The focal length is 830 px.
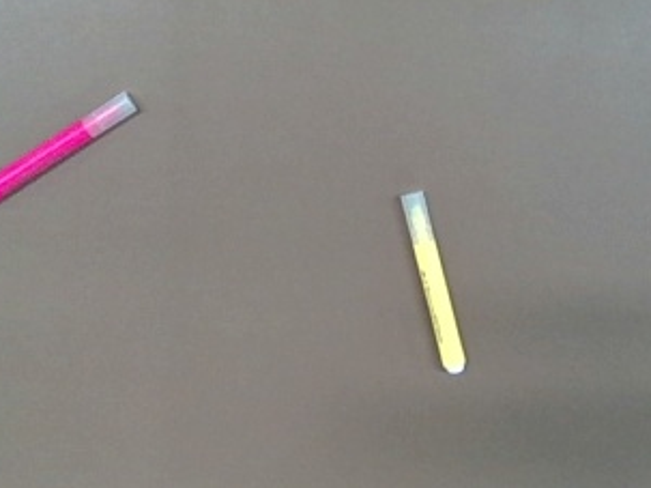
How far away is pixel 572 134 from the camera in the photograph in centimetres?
59.1

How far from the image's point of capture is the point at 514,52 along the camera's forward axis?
0.579 m

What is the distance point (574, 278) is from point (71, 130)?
36.9cm

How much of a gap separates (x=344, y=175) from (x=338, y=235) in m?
0.043

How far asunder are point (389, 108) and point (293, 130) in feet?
0.223

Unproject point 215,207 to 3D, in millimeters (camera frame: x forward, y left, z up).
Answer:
(582, 78, 26)

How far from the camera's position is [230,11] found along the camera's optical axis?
56.0 cm

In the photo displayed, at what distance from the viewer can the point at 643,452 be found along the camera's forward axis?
25.00 inches

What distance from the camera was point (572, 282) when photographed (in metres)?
0.609

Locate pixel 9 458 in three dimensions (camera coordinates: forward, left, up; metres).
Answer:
(0.601, 0.237, -0.161)

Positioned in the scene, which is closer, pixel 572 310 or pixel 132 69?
pixel 132 69

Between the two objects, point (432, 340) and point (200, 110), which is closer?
point (200, 110)

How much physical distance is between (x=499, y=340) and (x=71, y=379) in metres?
0.312

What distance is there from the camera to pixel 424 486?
0.628 meters

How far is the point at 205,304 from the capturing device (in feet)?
1.945

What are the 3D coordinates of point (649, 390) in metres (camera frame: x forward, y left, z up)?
(0.627, -0.235, -0.107)

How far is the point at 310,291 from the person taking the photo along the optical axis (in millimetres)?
597

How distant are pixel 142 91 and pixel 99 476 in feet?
0.938

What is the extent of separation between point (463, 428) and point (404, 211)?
6.62 inches

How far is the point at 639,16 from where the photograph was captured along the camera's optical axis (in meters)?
0.581
